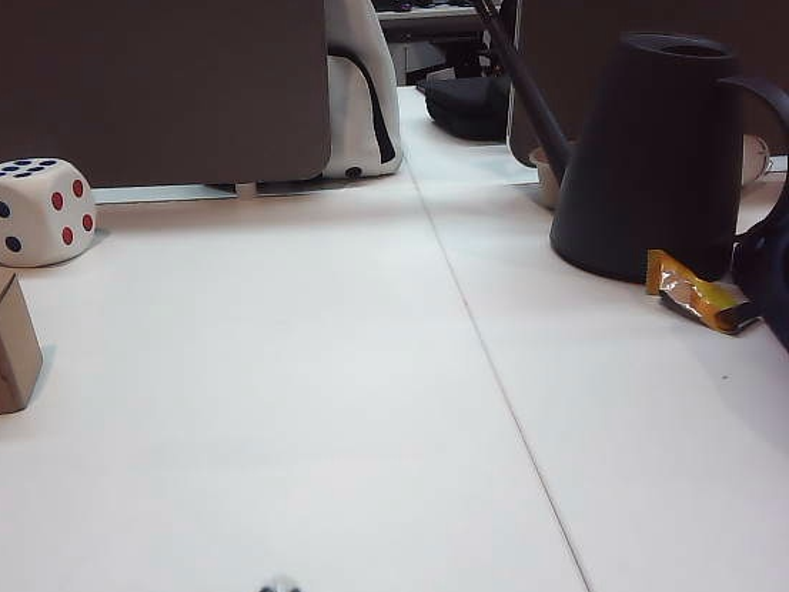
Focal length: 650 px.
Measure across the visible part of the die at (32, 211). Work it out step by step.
True size ≈ 10.3 cm
Endpoints: (22, 160), (43, 266)
Size in pixels = sqrt((43 - 22)^2 + (266 - 160)^2) = 108 px
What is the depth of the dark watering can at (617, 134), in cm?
48.4
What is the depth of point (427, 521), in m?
0.303
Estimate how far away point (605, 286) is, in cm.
51.4
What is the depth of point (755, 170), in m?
0.680
